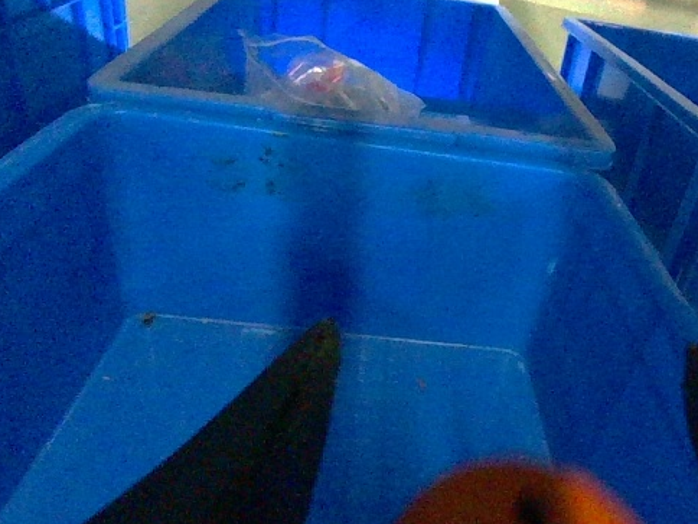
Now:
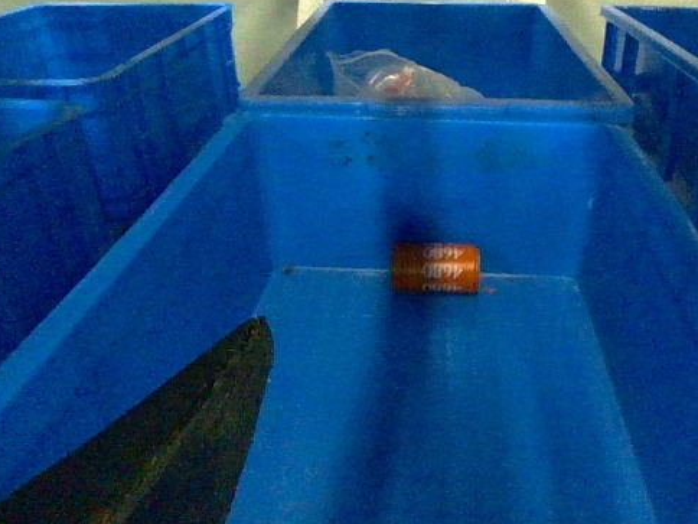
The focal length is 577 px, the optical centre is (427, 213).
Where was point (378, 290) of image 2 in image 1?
[269, 353]
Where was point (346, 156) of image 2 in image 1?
[237, 178]
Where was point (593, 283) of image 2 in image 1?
[546, 368]
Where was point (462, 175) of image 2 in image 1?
[392, 217]
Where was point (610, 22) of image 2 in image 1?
[573, 35]
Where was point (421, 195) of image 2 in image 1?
[336, 237]
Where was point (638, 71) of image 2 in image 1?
[601, 96]
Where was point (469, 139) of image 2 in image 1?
[406, 172]
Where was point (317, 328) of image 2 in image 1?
[175, 413]
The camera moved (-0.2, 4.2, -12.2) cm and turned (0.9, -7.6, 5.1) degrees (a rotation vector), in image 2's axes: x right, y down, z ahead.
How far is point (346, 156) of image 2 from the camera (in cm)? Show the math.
Same point in image 1: (237, 178)
Lens distortion: small
Without the rotation = (237, 178) rotated by (-0.9, 7.6, -5.1) degrees = (317, 201)
Disparity in y = 201 − 156 = 45 px
Pixels from centre = 201 − 213 = -12 px
Depth = (focal length × move down − pixels from centre × move ahead) ÷ disparity = (577 × 4.2 − (-12) × (-12.2)) ÷ 45 = (2423.4 − 146.4) ÷ 45 = 2277 ÷ 45 = 50.6 cm
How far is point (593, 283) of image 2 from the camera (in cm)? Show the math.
Same point in image 1: (546, 368)
Lens distortion: small
Without the rotation = (546, 368) rotated by (-0.9, 7.6, -5.1) degrees = (644, 369)
Disparity in y = 369 − 283 = 86 px
Pixels from centre = 369 − 213 = 156 px
Depth = (focal length × move down − pixels from centre × move ahead) ÷ disparity = (577 × 4.2 − 156 × (-12.2)) ÷ 86 = (2423.4 − (-1903.2)) ÷ 86 = 4326.6 ÷ 86 = 50.3 cm
